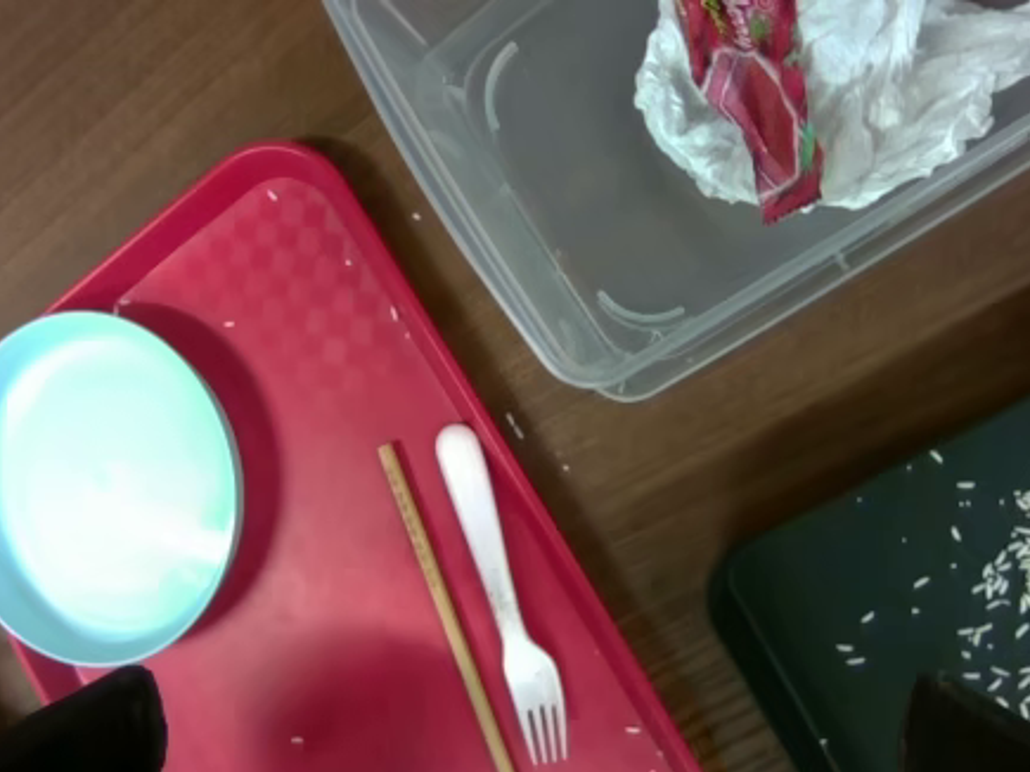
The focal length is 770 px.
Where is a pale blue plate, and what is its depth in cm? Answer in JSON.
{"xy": [93, 496], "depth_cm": 41.6}
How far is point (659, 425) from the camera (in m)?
0.35
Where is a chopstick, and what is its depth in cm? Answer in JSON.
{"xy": [387, 451], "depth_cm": 37.3}
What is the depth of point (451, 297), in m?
0.37
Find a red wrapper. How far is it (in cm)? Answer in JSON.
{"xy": [765, 110], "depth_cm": 29.1}
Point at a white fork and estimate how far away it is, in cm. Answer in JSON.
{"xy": [529, 666], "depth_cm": 35.6}
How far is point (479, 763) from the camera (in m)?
0.37
